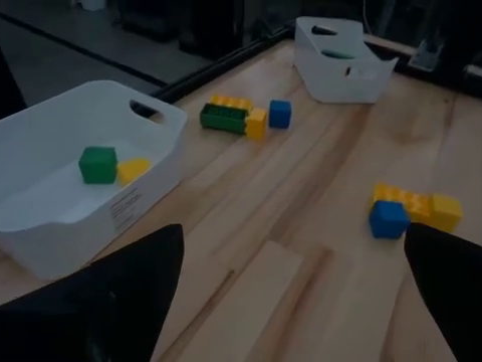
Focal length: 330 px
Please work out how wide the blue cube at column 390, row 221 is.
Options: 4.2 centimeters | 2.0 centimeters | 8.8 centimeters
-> 4.2 centimeters
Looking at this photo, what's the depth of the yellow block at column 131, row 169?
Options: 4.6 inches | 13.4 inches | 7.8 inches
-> 13.4 inches
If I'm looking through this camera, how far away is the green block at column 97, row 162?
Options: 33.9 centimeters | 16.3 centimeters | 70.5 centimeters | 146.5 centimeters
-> 33.9 centimeters
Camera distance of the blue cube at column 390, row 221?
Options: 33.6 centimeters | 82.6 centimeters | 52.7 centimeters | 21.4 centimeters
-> 33.6 centimeters
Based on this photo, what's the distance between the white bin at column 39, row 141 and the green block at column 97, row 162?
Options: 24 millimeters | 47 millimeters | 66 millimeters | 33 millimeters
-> 66 millimeters
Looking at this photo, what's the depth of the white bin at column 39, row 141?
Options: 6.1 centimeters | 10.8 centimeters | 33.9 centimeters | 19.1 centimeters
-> 33.9 centimeters
